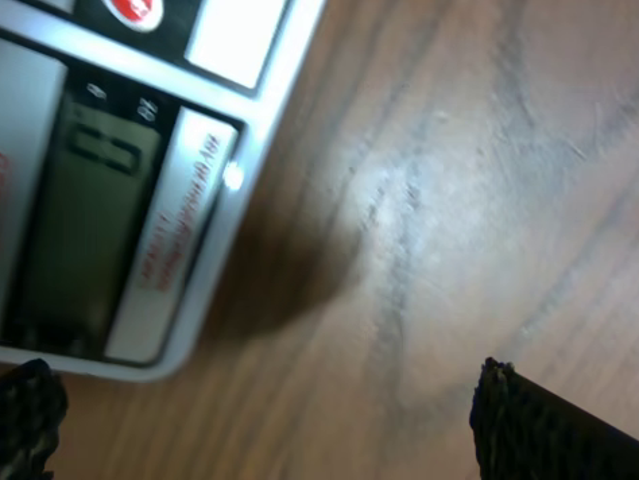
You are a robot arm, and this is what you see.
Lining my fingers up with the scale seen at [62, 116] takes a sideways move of four centimetres left.
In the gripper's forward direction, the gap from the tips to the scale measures two centimetres.
